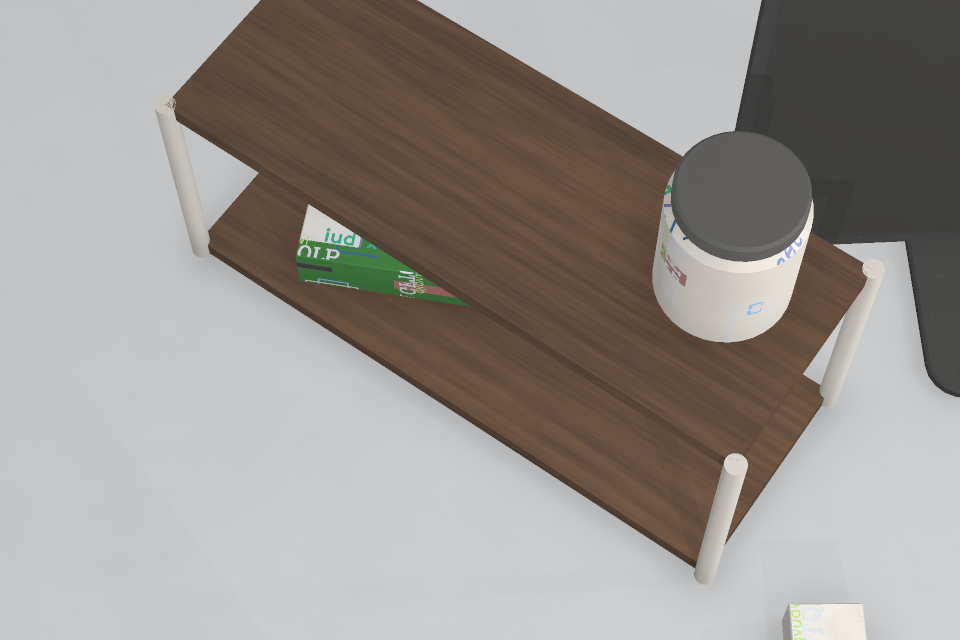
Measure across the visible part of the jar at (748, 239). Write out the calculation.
True size ≈ 8.2 cm
Edges: (660, 222), (804, 251)
Size in the image = √((804 − 660)² + (251 − 222)²) = 147 px
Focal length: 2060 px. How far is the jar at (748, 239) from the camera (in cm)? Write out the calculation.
Distance from the camera = focal length × true size / size in the image = 2060 × 8.2 / 147 = 114.9 cm
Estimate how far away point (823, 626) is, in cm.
130.8
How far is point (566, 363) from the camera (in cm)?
122.8
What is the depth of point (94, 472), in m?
1.394
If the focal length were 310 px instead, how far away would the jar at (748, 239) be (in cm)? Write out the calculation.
Distance from the camera = focal length × true size / size in the image = 310 × 8.2 / 147 = 17.3 cm
